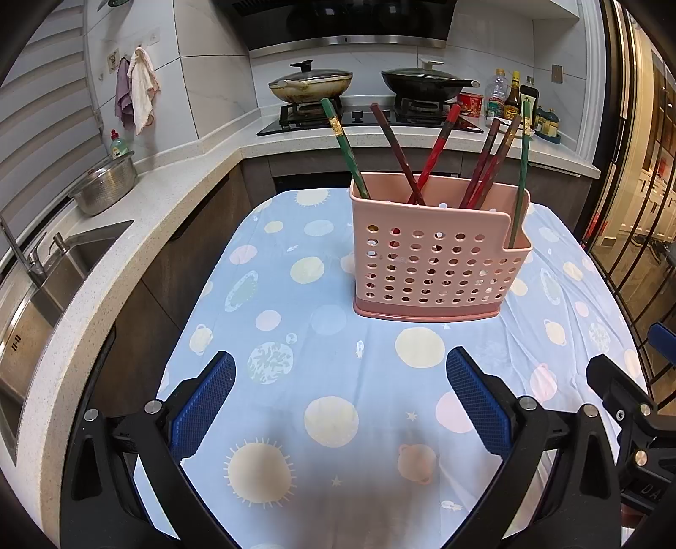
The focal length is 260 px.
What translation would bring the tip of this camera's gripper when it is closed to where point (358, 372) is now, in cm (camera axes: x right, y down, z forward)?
(2.1, 6.3, 11.6)

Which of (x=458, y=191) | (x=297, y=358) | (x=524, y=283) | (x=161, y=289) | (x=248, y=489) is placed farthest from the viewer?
(x=161, y=289)

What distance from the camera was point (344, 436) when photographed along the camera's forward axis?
0.200 m

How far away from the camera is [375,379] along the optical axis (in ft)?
0.785

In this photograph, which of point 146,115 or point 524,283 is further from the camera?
point 146,115

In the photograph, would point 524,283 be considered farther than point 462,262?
Yes

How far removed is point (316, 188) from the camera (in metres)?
0.793

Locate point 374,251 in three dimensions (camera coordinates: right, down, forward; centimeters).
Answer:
(3.3, -2.1, 23.8)

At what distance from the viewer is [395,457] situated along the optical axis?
182 millimetres

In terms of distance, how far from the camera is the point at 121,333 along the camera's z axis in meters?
0.300

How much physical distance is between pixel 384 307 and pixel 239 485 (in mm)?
241

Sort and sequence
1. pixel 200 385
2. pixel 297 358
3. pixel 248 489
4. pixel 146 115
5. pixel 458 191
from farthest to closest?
pixel 146 115
pixel 297 358
pixel 458 191
pixel 248 489
pixel 200 385

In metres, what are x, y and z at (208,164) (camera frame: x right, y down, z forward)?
(-0.357, -0.302, 0.605)

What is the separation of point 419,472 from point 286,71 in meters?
1.417

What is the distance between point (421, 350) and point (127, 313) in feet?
1.442

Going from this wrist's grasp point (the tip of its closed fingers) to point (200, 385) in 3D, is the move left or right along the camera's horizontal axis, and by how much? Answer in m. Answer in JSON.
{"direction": "left", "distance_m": 0.050}

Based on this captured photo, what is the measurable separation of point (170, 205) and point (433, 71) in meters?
0.944

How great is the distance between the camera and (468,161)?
67.6cm

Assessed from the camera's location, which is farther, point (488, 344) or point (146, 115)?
point (146, 115)

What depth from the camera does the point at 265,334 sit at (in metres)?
0.285

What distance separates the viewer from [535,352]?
0.231m

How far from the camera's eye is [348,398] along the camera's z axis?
0.746 feet

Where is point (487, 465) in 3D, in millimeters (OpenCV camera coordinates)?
(136, 175, 159)

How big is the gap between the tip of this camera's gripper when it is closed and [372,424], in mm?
131

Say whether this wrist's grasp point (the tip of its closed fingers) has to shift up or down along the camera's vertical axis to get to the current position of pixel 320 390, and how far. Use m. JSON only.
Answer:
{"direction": "down", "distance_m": 0.078}

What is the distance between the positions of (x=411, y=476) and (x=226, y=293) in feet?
1.022

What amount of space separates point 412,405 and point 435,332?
0.293 ft
